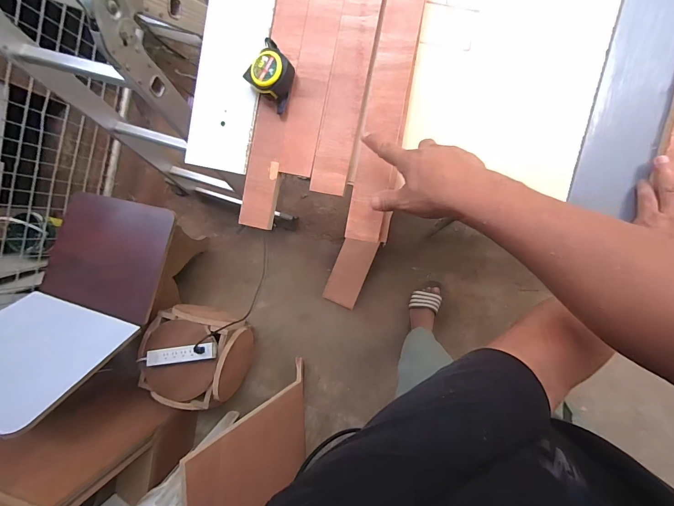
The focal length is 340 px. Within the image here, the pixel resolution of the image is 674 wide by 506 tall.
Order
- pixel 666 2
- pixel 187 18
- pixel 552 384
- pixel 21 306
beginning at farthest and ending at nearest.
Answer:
1. pixel 21 306
2. pixel 187 18
3. pixel 666 2
4. pixel 552 384

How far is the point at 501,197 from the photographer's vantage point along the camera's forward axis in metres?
0.31

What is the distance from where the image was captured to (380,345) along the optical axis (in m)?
1.37

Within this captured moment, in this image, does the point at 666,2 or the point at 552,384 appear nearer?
the point at 552,384

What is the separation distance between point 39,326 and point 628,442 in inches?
80.70

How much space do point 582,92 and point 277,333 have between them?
1241 millimetres

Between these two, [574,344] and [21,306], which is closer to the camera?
[574,344]

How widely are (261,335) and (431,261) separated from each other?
29.70 inches

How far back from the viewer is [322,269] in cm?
135.9

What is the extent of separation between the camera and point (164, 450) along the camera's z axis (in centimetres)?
130.8

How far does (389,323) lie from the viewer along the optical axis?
53.90 inches

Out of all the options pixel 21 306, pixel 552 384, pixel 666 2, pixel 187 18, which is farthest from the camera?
pixel 21 306

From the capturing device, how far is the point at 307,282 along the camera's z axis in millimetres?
1382

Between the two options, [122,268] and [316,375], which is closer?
[122,268]

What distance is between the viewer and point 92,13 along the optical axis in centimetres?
53.9

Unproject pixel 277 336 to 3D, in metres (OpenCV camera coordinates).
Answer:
(-0.247, 0.345, 1.417)

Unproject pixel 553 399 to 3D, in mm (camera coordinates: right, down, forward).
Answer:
(203, 137, 321)

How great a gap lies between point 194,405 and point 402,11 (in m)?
1.27

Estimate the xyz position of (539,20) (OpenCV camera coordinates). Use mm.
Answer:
(281, -322, 475)

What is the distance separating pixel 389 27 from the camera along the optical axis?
47.7 centimetres

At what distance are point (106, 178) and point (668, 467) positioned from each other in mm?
2275

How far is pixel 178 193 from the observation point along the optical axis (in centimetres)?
151.7

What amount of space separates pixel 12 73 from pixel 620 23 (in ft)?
4.91
